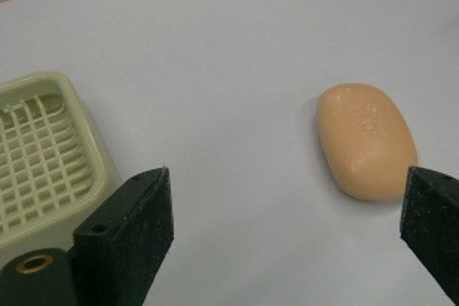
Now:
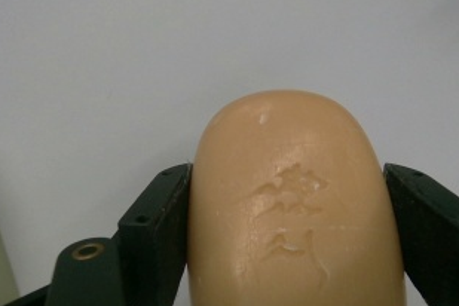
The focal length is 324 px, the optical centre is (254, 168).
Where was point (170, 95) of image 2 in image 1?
[237, 70]
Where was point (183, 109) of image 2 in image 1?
[248, 79]
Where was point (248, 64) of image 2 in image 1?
[298, 52]
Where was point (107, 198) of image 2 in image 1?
[192, 135]
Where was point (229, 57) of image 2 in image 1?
[282, 46]
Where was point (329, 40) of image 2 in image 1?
[360, 39]
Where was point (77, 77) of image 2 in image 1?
[162, 54]
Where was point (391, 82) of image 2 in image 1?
[411, 70]
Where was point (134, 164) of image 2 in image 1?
[212, 114]
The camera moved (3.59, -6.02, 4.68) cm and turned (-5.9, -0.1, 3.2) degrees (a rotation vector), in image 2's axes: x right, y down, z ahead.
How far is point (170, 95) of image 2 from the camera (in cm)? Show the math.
In image 1: (237, 70)
Lens distortion: small
With the camera's turn undone = (237, 70) rotated by (5.9, 0.1, -3.2) degrees = (230, 33)
Shift in y = 33 − 95 = -62 px
Pixels from centre = 33 − 168 = -135 px
Depth = (focal length × move down − pixels from centre × move ahead) ÷ shift = (324 × (-6.02) − (-135) × 4.68) ÷ (-62) = (-1950.48 − (-631.8)) ÷ (-62) = -1318.68 ÷ (-62) = 21.3 cm
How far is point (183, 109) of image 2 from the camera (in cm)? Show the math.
In image 1: (248, 79)
Lens distortion: small
With the camera's turn undone = (248, 79) rotated by (5.9, 0.1, -3.2) degrees = (242, 42)
Shift in y = 42 − 109 = -67 px
Pixels from centre = 42 − 168 = -126 px
Depth = (focal length × move down − pixels from centre × move ahead) ÷ shift = (324 × (-6.02) − (-126) × 4.68) ÷ (-67) = (-1950.48 − (-589.68)) ÷ (-67) = -1360.8 ÷ (-67) = 20.3 cm
